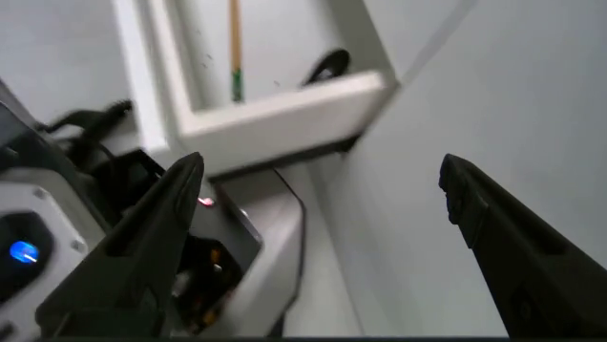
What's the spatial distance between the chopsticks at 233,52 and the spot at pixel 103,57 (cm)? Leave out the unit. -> 63.9
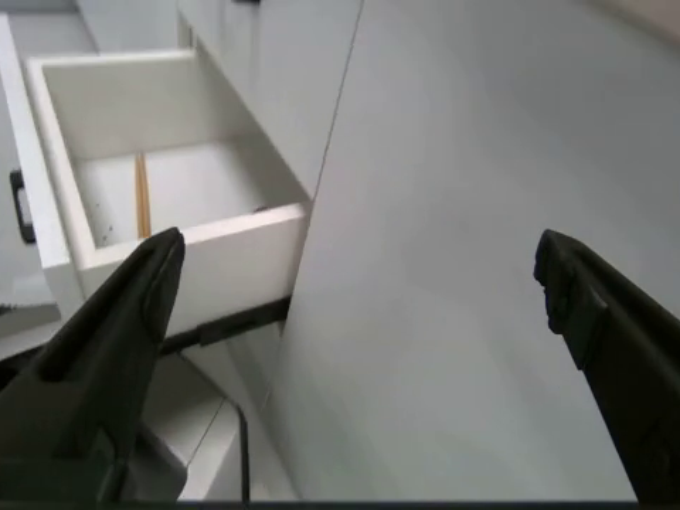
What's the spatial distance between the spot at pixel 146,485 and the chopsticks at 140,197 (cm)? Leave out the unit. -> 35.0
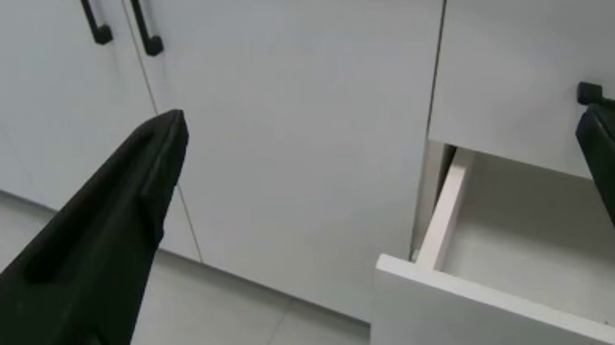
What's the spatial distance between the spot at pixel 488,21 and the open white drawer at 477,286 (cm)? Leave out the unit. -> 24.2
